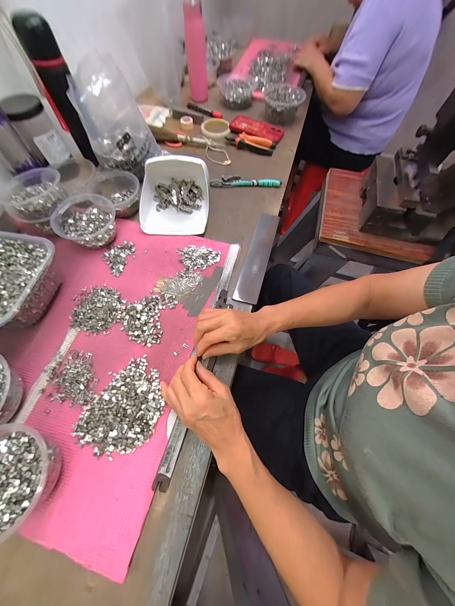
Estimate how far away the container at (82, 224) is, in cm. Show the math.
Edges: (49, 221), (115, 221)
True size parallel to the image plane ≈ 13.9 cm
Size in the image = 115 - 49 = 66 px
Focal length ≈ 220 px
Depth = focal length · true size / size in the image = 220 · 13.9 / 66 = 46.3 cm
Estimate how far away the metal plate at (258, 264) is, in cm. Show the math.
Edges: (268, 214), (243, 303)
True size parallel to the image plane ≈ 20.4 cm
Size in the image = √((268 - 243)² + (303 - 214)²) = 92 px
Depth = focal length · true size / size in the image = 220 · 20.4 / 92 = 48.8 cm
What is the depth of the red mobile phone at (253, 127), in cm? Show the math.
Edges: (230, 122), (283, 135)
True size parallel to the image plane ≈ 17.7 cm
Size in the image = √((283 - 230)² + (135 - 122)²) = 55 px
Depth = focal length · true size / size in the image = 220 · 17.7 / 55 = 70.8 cm
